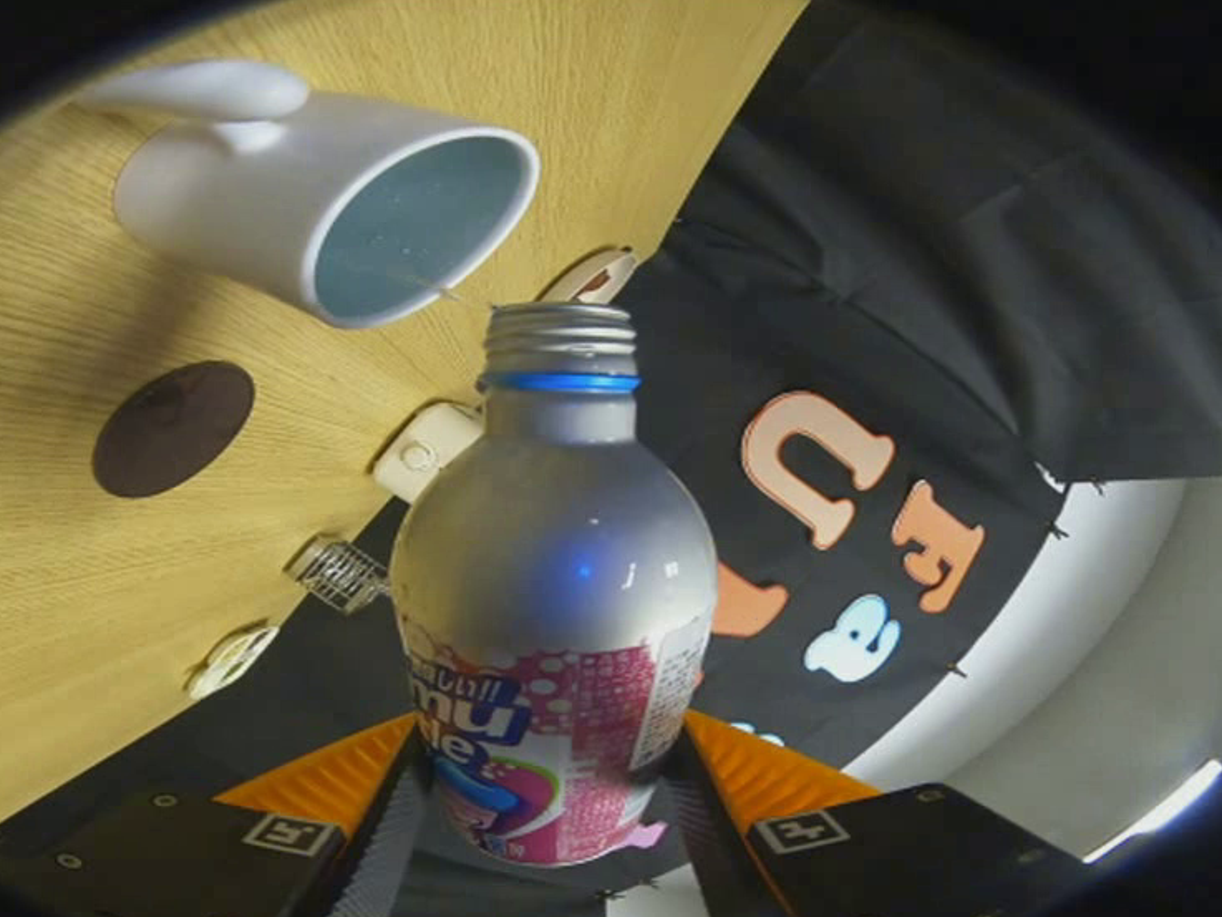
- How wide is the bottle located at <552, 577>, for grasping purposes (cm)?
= 6.3
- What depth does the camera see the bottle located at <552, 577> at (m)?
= 0.087
